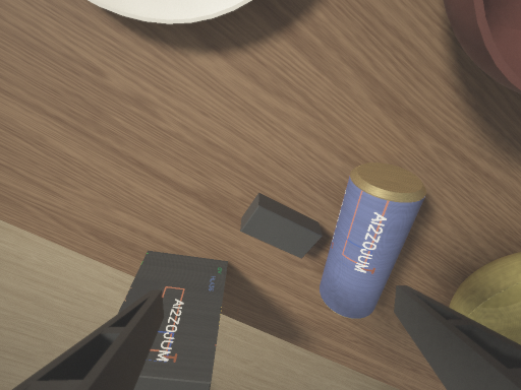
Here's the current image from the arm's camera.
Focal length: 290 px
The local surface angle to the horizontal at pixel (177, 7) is 35 degrees.
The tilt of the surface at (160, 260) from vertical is 0 degrees.
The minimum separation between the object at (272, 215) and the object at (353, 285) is 0.01 metres.
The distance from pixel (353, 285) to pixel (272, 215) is 0.09 metres.
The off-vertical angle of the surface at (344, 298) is 60 degrees.
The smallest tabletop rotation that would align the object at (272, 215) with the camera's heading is 60 degrees.
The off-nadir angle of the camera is 33 degrees.
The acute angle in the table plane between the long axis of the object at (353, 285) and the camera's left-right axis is 86 degrees.
